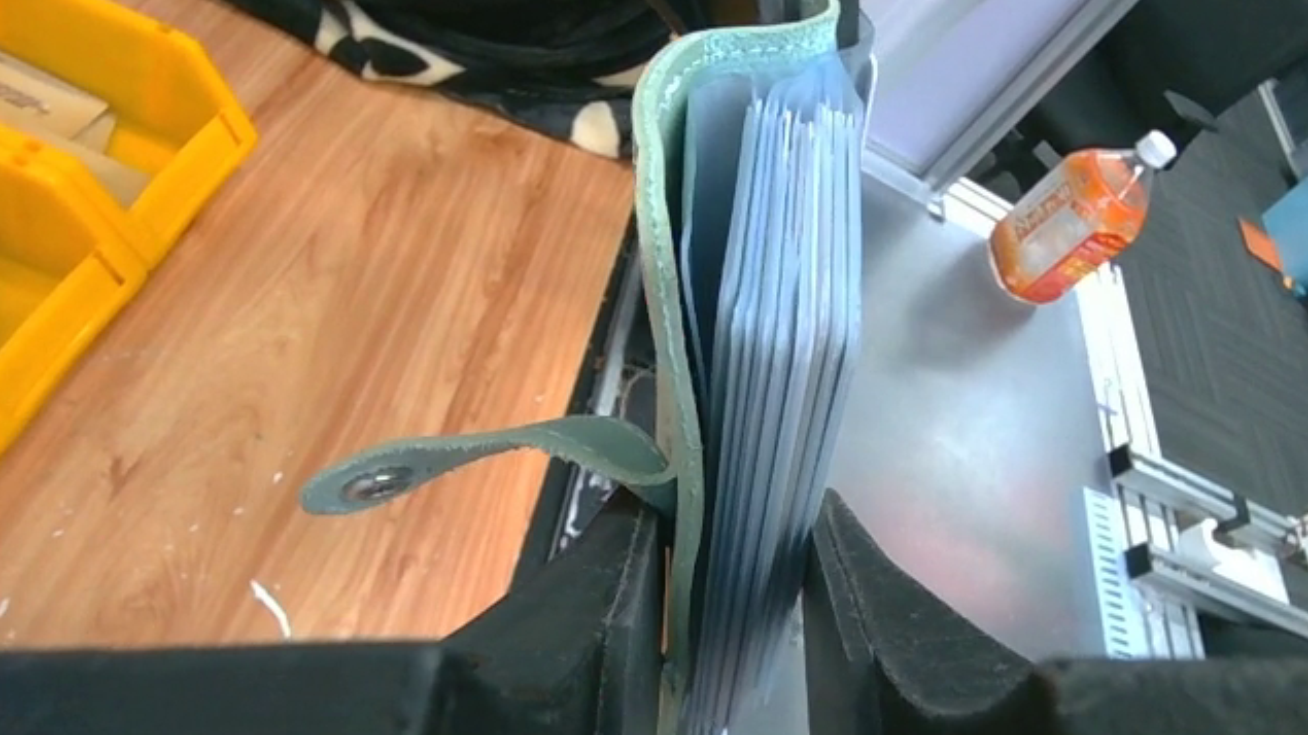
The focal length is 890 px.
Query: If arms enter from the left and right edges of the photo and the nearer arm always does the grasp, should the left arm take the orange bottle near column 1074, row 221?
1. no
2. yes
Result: 1
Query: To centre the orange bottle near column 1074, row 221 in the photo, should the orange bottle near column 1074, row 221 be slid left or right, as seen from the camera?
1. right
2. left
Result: 2
